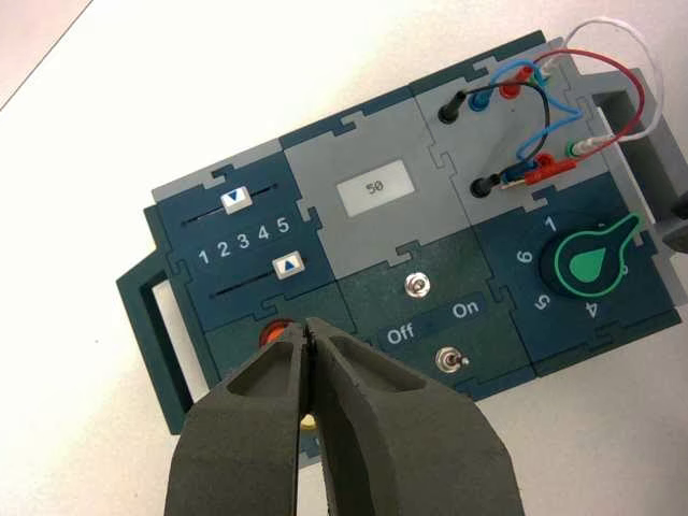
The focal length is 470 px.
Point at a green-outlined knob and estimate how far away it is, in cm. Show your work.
Position in the image: (581, 263)
Opposite edges: (586, 231), (606, 294)
Apparent size = √((606 − 586)² + (294 − 231)²) = 66 px
Real size ≈ 4.3 cm
Depth = focal length × real size ÷ apparent size = 470 × 4.3 ÷ 66 = 30.6 cm
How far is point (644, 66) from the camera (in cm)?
40.2
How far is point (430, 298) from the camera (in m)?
0.326
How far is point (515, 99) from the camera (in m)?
0.328
